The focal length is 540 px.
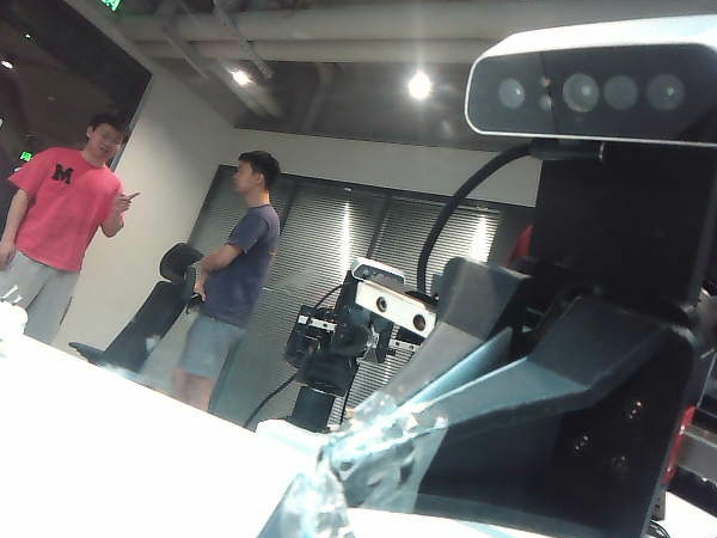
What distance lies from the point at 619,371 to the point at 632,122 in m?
0.061

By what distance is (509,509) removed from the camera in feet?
0.463

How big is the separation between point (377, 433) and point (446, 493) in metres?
0.027

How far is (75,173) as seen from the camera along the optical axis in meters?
2.435

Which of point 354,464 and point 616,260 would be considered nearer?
point 354,464

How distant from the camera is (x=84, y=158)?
2453 millimetres

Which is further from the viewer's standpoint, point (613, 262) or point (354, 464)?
point (613, 262)

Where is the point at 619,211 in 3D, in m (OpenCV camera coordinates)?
(0.078, -0.017, 0.163)

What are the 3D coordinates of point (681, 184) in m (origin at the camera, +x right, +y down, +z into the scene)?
(0.090, -0.023, 0.151)

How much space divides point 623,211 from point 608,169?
0.013m

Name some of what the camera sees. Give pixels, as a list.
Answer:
- mirror (331, 227)

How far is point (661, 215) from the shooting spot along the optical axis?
156 mm

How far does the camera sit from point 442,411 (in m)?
0.126

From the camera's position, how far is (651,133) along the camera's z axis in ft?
0.439

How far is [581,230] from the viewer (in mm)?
173

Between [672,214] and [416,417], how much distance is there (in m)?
0.095

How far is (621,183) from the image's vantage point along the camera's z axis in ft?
0.530
